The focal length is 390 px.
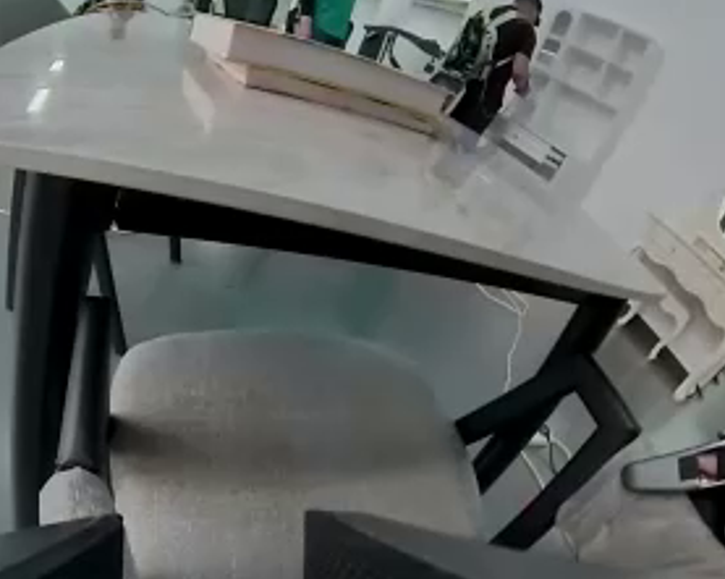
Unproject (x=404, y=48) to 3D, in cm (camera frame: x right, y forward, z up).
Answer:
(50.3, 353.9, 220.1)

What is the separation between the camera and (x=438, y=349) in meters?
1.50

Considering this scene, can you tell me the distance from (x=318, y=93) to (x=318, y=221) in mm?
229

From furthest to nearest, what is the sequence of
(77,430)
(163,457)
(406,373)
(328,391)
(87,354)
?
(406,373) > (328,391) > (163,457) > (87,354) > (77,430)

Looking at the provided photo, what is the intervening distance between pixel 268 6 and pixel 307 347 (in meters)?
3.73

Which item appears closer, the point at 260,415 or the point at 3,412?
the point at 260,415

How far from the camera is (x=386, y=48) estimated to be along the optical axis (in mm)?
3550

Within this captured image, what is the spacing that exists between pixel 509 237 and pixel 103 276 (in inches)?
29.84

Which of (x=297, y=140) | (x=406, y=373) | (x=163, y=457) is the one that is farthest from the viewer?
(x=406, y=373)

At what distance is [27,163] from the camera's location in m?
0.10

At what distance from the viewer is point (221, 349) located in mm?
426

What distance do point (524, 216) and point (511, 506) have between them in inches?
42.28

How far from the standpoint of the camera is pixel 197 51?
39.7cm

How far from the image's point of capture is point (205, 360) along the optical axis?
0.40 meters

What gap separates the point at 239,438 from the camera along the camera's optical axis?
0.35 m

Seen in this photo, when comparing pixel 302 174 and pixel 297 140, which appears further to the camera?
pixel 297 140

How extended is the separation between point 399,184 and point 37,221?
19.2 centimetres

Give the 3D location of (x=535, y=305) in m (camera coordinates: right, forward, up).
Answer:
(0.994, 2.355, -0.079)

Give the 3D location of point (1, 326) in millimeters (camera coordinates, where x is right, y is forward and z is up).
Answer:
(-869, 687, -79)

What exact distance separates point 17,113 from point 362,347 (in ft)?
1.58

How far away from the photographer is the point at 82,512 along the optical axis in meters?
0.10

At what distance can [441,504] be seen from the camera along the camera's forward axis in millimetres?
407

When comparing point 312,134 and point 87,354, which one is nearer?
point 87,354
